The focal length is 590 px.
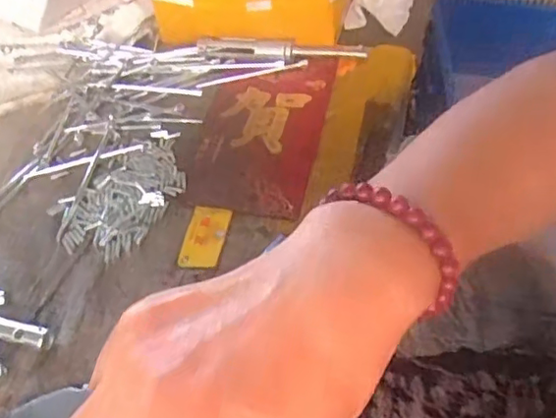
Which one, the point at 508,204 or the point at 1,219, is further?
the point at 1,219

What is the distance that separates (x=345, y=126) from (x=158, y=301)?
24.1cm

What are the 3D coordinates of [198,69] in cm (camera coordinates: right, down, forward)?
(-6.4, -11.4, 47.4)

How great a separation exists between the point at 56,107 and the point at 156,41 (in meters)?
0.11

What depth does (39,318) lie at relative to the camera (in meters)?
0.34

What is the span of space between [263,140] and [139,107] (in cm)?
10.3

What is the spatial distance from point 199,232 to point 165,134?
96 mm

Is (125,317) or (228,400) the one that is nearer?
(228,400)

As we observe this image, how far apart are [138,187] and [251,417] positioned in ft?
0.75

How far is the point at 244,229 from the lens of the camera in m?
0.37

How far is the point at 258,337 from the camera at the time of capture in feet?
0.67

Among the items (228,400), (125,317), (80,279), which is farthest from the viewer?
(80,279)

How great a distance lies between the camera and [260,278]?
223mm

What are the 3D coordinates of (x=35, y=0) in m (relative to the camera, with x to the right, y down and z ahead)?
(-0.224, -0.193, 0.529)

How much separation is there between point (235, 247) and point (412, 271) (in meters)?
0.15

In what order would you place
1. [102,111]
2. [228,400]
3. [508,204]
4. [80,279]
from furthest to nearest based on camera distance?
[102,111] > [80,279] > [508,204] > [228,400]

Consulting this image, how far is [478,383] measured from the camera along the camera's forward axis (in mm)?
468

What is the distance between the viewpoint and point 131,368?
0.20 meters

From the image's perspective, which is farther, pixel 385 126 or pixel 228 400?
pixel 385 126

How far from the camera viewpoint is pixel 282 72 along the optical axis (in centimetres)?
46.0

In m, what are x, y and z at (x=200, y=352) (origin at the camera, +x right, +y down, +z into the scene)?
(-0.026, 0.047, 0.200)

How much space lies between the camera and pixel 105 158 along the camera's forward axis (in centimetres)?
41.1

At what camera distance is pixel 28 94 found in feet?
1.54
